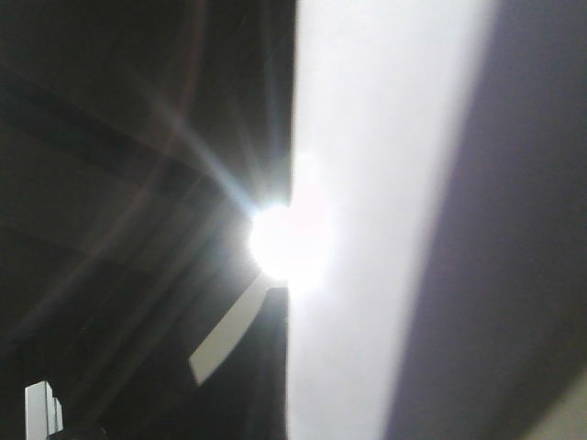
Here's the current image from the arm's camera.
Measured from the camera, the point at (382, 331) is 6 centimetres away.
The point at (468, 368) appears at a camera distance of 8 centimetres.
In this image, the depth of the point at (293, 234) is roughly 7 centimetres.
